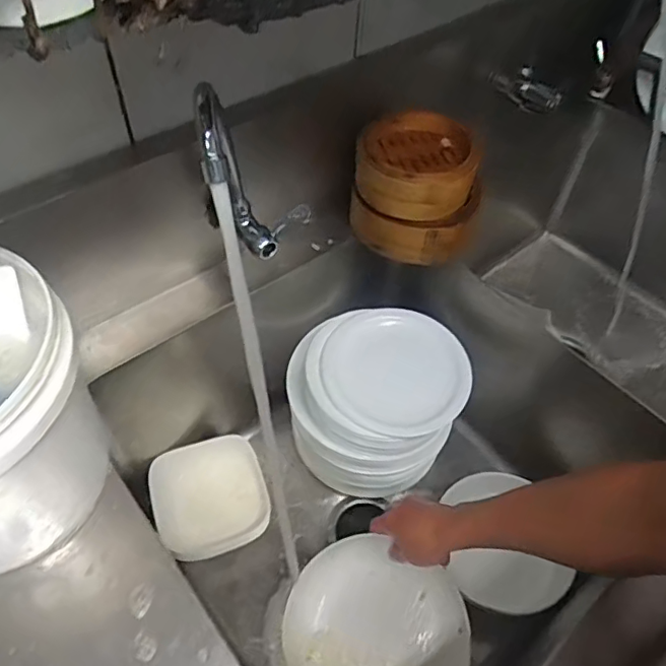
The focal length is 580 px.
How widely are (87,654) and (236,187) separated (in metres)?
0.443

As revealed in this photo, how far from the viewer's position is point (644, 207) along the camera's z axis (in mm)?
1034

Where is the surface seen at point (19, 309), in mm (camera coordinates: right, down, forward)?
(-253, -19, 467)

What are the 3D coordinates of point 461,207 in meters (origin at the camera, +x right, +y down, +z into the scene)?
(0.159, -0.155, 0.715)

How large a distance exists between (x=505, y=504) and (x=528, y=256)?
737 millimetres

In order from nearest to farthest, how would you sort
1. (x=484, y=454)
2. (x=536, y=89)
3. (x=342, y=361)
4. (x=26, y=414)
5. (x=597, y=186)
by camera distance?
1. (x=26, y=414)
2. (x=342, y=361)
3. (x=536, y=89)
4. (x=484, y=454)
5. (x=597, y=186)

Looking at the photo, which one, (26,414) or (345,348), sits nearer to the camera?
(26,414)

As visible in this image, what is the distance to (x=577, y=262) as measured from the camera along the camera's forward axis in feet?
3.996

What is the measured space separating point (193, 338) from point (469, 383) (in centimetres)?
39.2

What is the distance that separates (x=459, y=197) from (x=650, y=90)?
1.690ft

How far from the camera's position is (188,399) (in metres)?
0.869

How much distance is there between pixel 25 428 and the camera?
1.304ft

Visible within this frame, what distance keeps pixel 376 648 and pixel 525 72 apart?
80.4cm

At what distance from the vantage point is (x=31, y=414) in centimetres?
39.9

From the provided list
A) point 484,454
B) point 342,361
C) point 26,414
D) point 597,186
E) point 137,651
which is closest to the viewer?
point 26,414

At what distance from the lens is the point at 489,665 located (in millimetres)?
691

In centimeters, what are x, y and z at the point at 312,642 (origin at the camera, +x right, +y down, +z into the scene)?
(-2.5, 37.8, 70.7)

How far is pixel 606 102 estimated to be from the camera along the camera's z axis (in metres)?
1.048

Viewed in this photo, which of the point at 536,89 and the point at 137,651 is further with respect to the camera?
the point at 536,89

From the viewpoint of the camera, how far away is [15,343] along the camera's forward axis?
469mm

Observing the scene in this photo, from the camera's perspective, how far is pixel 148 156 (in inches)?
24.29

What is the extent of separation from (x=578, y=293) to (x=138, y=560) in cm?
105.0

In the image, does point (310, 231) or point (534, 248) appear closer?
point (310, 231)
